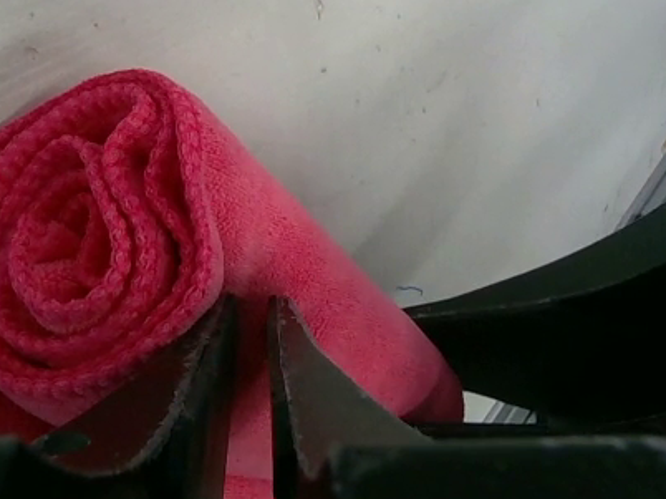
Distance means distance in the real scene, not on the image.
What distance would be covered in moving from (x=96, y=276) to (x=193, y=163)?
2.8 cm

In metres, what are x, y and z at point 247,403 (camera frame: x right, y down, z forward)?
(-0.020, 0.035, 0.150)

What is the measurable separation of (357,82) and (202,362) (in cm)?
14.5

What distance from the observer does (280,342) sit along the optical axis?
0.373 feet

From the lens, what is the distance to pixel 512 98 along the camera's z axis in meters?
0.323

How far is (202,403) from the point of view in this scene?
9.3 cm

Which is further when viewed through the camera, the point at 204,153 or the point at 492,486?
the point at 204,153

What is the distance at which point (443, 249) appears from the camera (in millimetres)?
303

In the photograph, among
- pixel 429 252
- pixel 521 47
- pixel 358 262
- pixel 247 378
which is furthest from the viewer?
pixel 521 47

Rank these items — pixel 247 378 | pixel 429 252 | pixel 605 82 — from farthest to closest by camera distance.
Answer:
pixel 605 82 > pixel 429 252 > pixel 247 378

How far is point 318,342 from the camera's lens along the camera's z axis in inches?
4.46

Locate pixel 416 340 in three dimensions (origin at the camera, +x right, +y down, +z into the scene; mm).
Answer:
(23, 25, 183)

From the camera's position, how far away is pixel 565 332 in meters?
0.193

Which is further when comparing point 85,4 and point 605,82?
point 605,82

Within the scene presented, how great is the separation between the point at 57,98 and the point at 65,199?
2.2 cm

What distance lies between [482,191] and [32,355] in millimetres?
246

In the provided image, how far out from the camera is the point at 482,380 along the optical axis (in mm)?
218

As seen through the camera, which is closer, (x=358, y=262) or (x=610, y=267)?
(x=610, y=267)

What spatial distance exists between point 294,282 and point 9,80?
0.076 metres

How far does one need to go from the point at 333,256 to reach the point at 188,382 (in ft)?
0.227

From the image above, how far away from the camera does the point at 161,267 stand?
119 mm

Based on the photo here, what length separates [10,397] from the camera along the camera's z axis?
0.119 meters

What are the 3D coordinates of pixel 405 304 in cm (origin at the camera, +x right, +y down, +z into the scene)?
(3.1, 2.3, 28.9)
